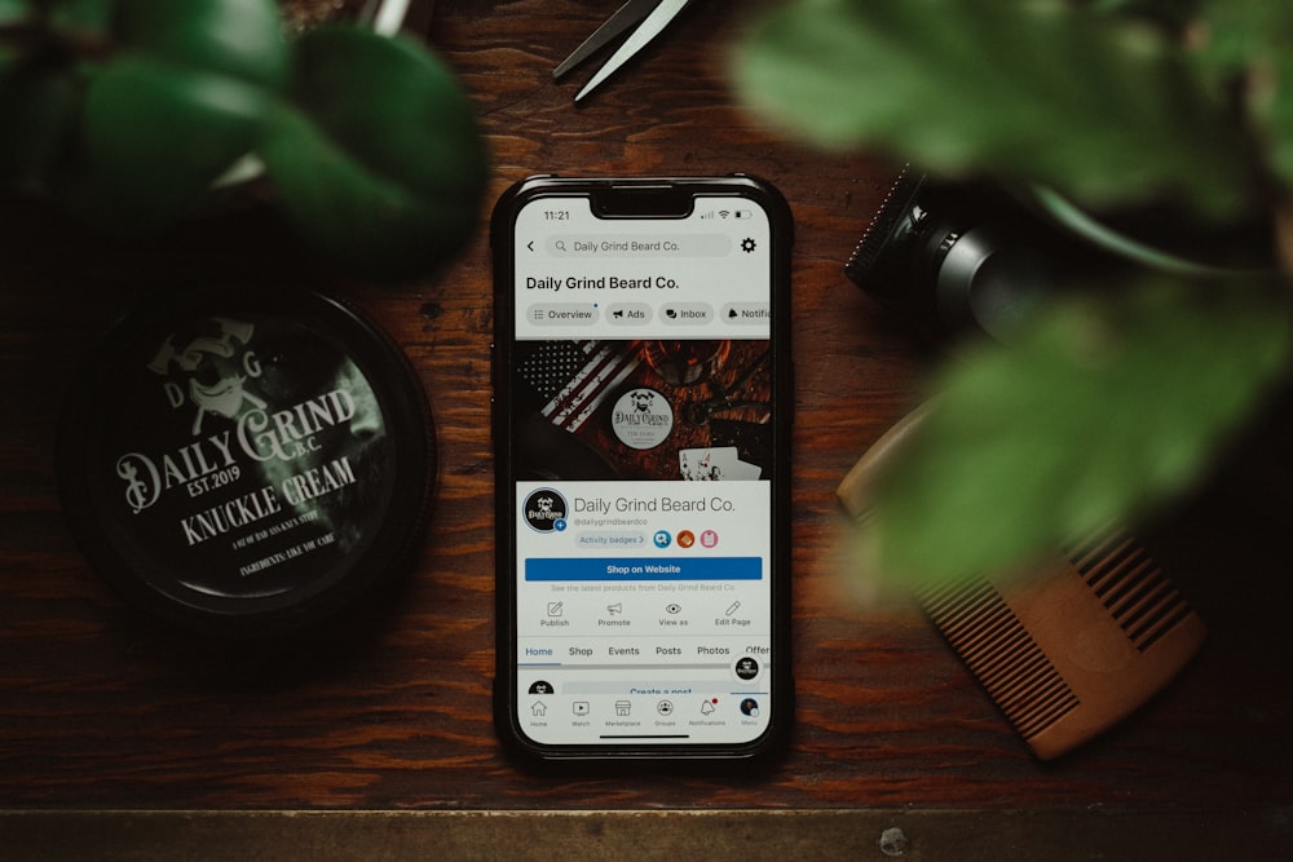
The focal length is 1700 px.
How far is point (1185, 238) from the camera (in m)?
0.335
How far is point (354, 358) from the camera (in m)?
0.439
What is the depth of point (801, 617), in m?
0.454
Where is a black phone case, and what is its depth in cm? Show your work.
Position in the image: (588, 464)
Edges: (630, 180), (635, 759)
Size in pixels = √((635 − 630)² + (759 − 180)²) = 579 px
True size ≈ 15.3 cm
Depth = focal length × true size / size in pixels = 1700 × 15.3 / 579 = 44.9 cm
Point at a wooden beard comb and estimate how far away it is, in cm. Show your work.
Position in the image: (1057, 627)
Edges: (839, 490), (1157, 689)
Size in pixels = √((1157 − 839)² + (689 − 490)²) = 375 px
True size ≈ 9.8 cm
Depth = focal length × true size / size in pixels = 1700 × 9.8 / 375 = 44.4 cm
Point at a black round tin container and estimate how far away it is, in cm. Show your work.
Position in the image: (247, 458)
Edges: (58, 468), (433, 450)
Size in pixels = √((433 − 58)² + (468 − 450)²) = 375 px
True size ≈ 9.7 cm
Depth = focal length × true size / size in pixels = 1700 × 9.7 / 375 = 44.0 cm
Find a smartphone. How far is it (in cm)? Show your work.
Position in the image: (640, 464)
Edges: (640, 180), (645, 754)
Size in pixels = √((645 − 640)² + (754 − 180)²) = 574 px
True size ≈ 15.3 cm
Depth = focal length × true size / size in pixels = 1700 × 15.3 / 574 = 45.3 cm
